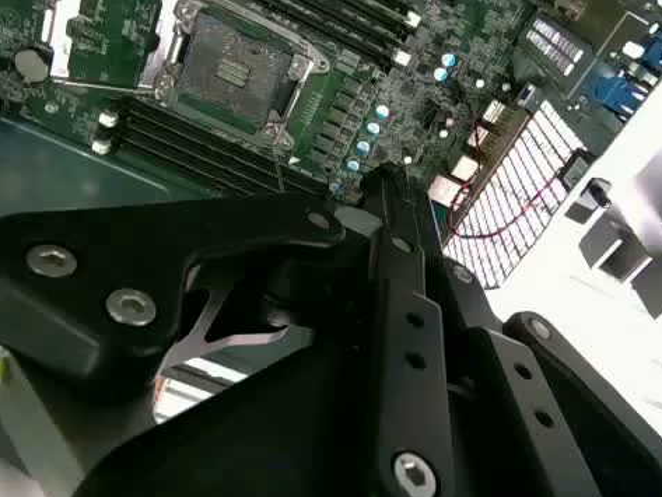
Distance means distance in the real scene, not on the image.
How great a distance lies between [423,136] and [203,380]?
19.9cm

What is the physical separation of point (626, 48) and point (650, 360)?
348 mm

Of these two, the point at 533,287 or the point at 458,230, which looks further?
the point at 458,230

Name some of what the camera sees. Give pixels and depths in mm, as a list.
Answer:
- black-framed square socket [234,59]: 334 mm
- green motherboard [371,62]: 330 mm

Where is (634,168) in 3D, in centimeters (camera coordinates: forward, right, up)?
(19.7, 11.1, 2.9)

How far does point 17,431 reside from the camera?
0.077 m

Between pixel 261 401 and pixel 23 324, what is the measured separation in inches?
1.27

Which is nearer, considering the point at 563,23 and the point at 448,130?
the point at 563,23

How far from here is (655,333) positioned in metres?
0.449

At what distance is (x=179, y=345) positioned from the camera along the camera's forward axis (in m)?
0.096

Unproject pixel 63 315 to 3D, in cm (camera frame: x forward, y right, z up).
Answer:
(7.1, -3.4, -0.8)

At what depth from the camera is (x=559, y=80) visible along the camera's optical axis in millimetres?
240

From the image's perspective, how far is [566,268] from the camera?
0.420 m

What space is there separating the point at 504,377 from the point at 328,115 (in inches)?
11.01

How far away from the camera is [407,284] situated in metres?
0.108

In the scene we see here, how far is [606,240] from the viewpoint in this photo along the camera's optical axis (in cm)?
36.5

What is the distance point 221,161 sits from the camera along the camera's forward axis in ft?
1.219

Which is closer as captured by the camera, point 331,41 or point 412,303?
point 412,303
